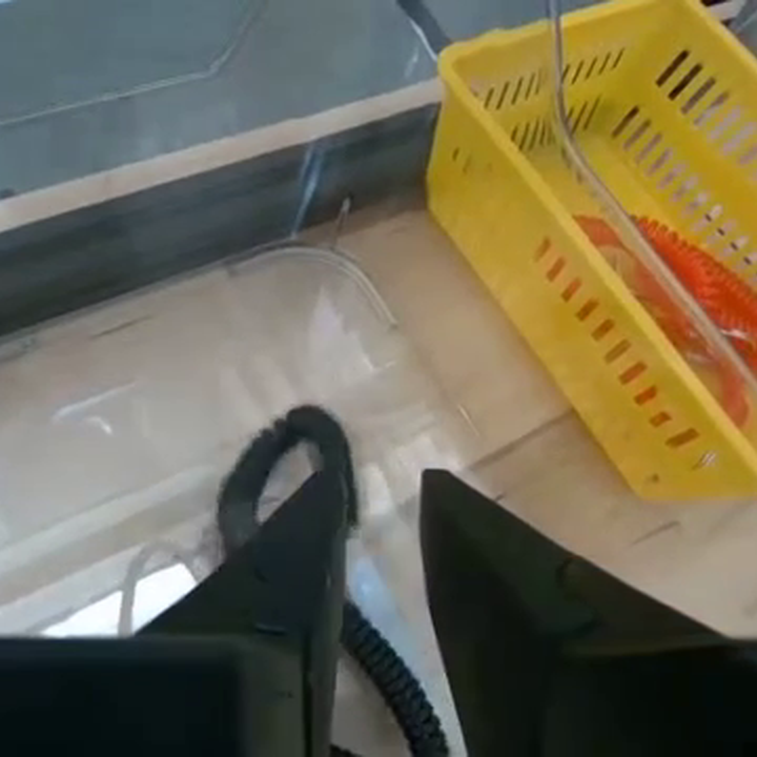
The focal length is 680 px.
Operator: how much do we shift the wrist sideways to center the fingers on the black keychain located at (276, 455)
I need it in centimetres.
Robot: left 2.3cm
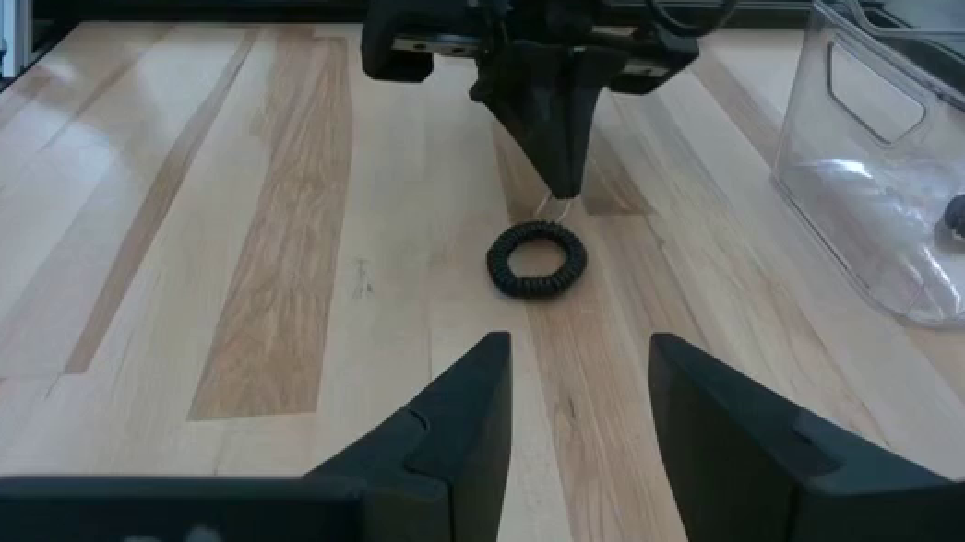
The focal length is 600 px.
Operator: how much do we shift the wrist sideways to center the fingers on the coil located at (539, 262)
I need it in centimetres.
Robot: left 0.5cm
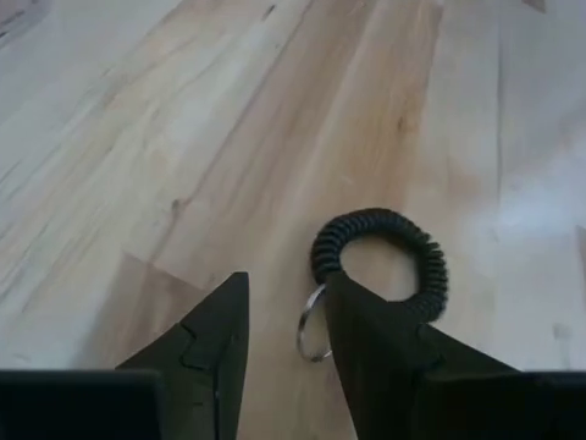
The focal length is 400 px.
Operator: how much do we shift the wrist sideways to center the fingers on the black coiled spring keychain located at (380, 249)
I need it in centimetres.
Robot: right 3.7cm
